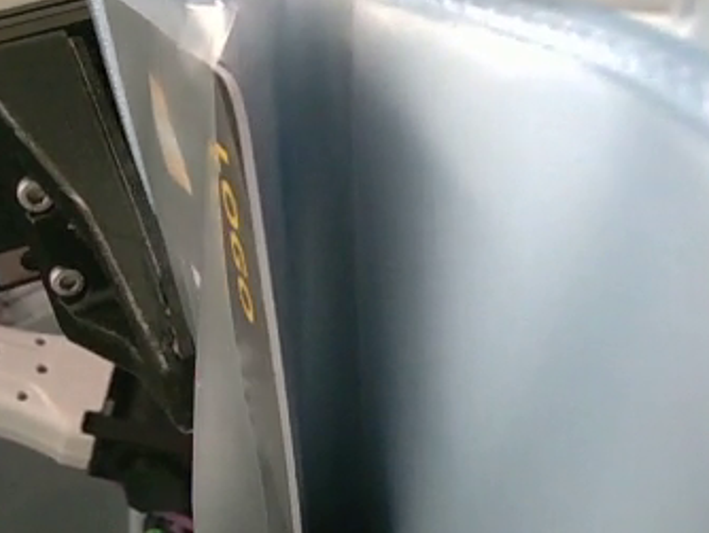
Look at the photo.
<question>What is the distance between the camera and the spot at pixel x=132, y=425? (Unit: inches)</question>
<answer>about 17.4 inches</answer>
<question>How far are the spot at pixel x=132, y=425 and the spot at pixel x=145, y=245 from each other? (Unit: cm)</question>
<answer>about 33.5 centimeters</answer>
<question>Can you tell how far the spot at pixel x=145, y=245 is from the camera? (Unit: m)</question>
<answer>about 0.131 meters</answer>
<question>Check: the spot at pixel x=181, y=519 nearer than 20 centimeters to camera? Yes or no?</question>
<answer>no</answer>
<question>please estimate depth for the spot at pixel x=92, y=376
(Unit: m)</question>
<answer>about 0.448 meters</answer>
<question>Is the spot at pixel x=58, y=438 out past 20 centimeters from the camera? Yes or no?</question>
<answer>yes</answer>
